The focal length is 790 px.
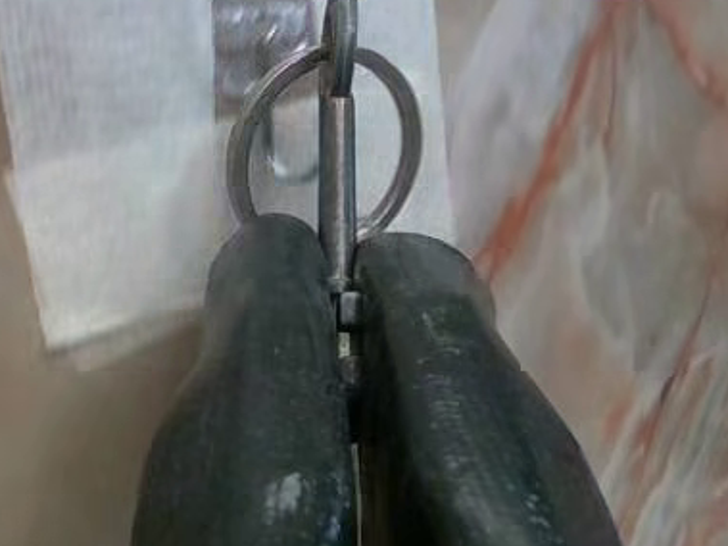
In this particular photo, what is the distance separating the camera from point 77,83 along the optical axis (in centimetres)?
10.2

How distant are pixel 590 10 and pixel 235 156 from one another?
12.0 cm

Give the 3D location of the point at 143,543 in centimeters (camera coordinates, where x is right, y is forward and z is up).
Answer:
(-1.8, 6.2, -2.1)

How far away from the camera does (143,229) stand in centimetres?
11.6

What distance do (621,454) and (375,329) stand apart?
243 mm

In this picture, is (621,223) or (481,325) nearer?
(481,325)

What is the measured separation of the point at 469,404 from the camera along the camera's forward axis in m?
0.066

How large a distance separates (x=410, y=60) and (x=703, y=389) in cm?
26.1

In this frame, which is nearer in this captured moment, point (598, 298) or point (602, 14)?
point (602, 14)

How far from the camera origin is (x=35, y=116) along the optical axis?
99mm

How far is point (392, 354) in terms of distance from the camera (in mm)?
73

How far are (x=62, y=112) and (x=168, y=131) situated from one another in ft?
0.057

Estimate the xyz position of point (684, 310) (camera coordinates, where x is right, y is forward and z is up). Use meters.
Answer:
(0.121, 0.310, -0.014)

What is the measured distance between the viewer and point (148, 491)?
64mm

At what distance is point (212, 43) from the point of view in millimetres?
116

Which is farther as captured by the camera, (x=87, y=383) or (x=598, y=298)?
(x=598, y=298)

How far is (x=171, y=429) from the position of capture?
0.217 ft
